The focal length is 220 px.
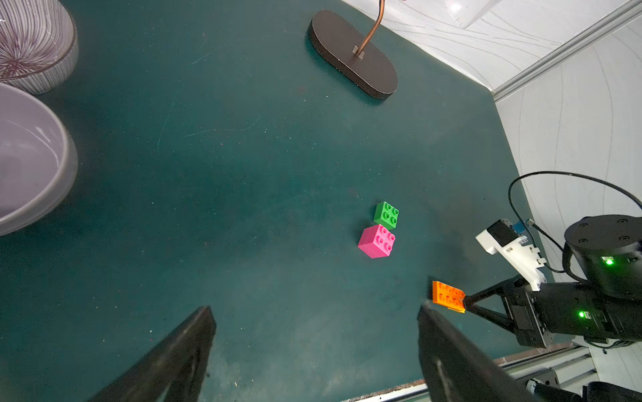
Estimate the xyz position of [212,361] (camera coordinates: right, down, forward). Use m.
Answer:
(-0.105, 0.155, 0.223)

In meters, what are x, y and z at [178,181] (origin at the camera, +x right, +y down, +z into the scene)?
(-0.161, -0.014, 0.258)

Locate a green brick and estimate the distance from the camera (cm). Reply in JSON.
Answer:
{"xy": [386, 214], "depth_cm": 35.7}

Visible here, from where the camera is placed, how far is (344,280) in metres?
0.311

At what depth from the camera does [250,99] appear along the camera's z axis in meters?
0.333

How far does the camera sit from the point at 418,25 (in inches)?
23.62

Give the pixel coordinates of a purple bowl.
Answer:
(27, 156)

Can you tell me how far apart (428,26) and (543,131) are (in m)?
0.430

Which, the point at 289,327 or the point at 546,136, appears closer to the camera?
the point at 289,327

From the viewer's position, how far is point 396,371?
0.303 metres

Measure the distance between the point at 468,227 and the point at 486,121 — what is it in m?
0.382

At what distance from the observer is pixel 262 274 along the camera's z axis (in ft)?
0.876

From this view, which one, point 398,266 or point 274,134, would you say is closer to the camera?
point 274,134

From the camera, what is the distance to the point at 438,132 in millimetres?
533

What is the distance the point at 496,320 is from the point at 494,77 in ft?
2.385

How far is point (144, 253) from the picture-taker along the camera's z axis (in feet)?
0.740

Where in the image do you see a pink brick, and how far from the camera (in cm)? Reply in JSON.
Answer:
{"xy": [377, 241], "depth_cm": 31.0}

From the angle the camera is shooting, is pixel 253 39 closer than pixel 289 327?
No

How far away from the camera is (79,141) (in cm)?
23.0

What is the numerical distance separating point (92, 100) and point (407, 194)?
0.457m
